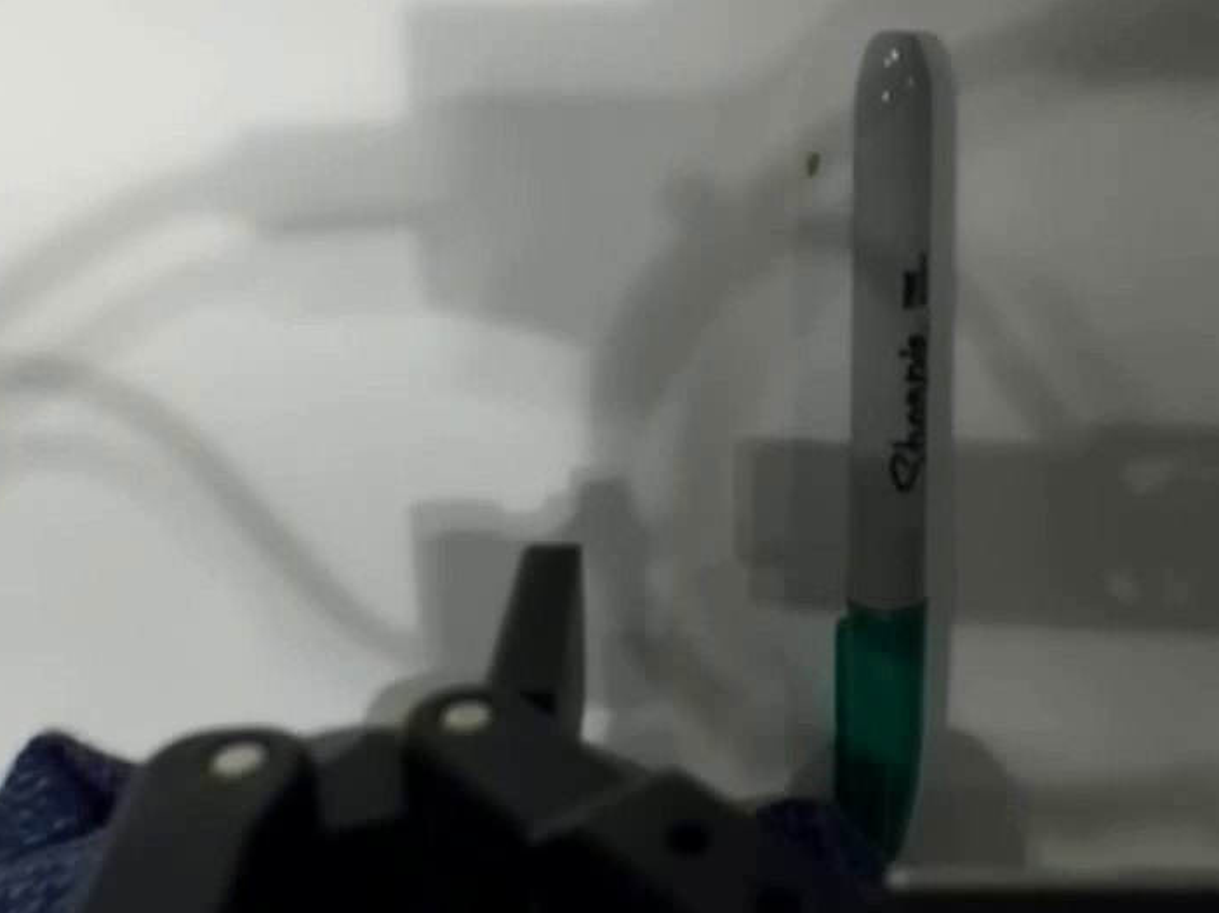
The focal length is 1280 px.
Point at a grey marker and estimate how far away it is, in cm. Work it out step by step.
Position in the image: (892, 115)
Endpoints: (883, 611), (895, 34)
Size in pixels = √((895 - 883)² + (611 - 34)²) = 577 px
True size ≈ 8.7 cm
Distance from the camera = focal length · true size / size in pixels = 1280 · 8.7 / 577 = 19.3 cm
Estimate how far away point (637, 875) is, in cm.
8.7
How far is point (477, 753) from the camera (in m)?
0.110
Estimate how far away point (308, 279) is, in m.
0.185
